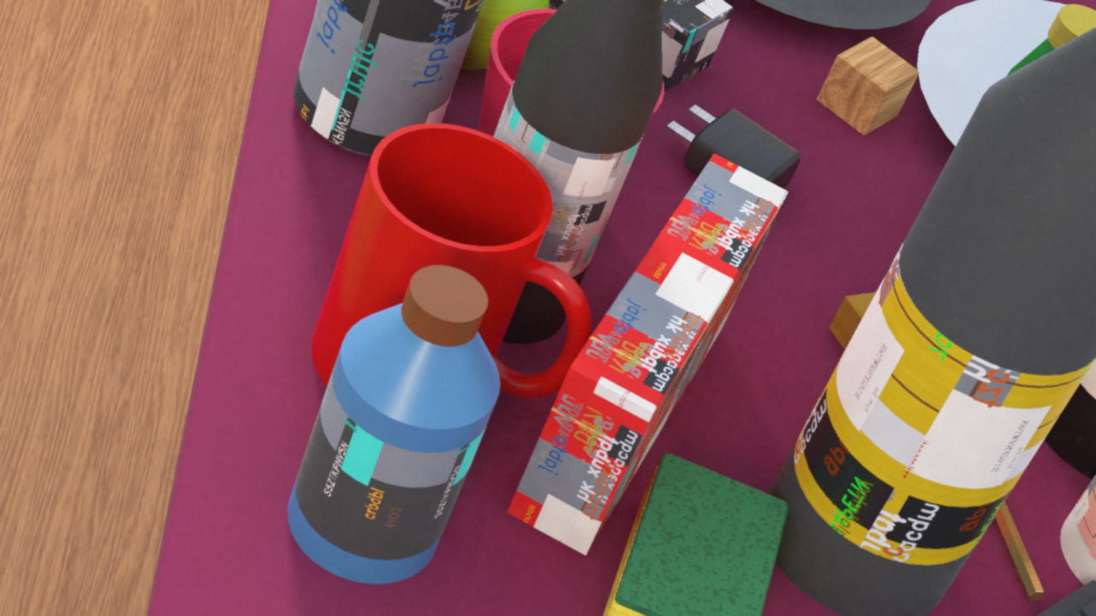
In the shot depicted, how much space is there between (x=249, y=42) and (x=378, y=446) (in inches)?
69.44

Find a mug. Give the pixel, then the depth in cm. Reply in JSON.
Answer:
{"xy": [459, 207], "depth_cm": 102.4}

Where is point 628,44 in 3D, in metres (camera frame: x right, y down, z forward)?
(0.033, -0.108, 0.970)

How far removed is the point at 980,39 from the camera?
1353mm

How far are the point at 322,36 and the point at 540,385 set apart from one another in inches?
8.44

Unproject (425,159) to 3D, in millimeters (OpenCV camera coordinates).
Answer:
(-52, -63, 1004)

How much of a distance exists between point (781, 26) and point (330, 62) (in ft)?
1.057

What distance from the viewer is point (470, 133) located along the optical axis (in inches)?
39.27

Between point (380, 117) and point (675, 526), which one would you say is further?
point (380, 117)

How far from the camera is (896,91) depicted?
126.2cm

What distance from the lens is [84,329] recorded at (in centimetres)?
221.6

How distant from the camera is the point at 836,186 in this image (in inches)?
48.42

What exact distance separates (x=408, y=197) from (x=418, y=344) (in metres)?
0.151

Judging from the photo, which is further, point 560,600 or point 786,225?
point 786,225

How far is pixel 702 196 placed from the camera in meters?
1.040

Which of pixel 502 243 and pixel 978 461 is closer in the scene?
pixel 978 461

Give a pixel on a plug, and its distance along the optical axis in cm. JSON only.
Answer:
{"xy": [736, 145], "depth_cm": 118.6}

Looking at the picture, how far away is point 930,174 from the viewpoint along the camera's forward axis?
1263 mm

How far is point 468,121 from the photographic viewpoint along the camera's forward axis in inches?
46.37
